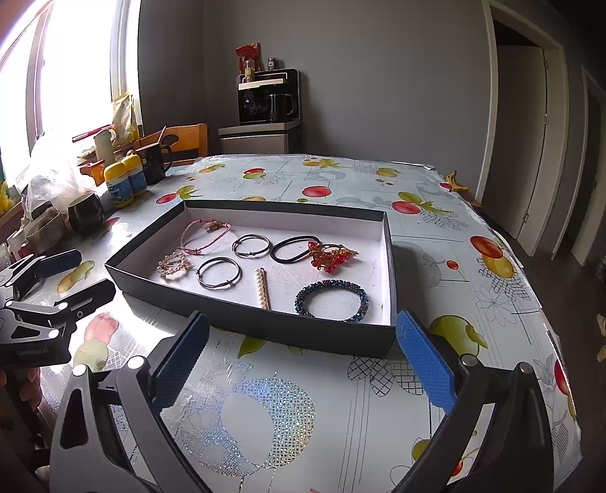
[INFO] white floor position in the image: not visible
[INFO] depth of the coffee machine cabinet: 126.3 centimetres
[INFO] red bead clip in view: yes
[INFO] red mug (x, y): not found
[INFO] the shallow black box near (311, 338) z-depth: 15.6 centimetres
[INFO] sensor-to-pearl bar clip distance: 21.6 centimetres
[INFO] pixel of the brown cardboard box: brown cardboard box not found
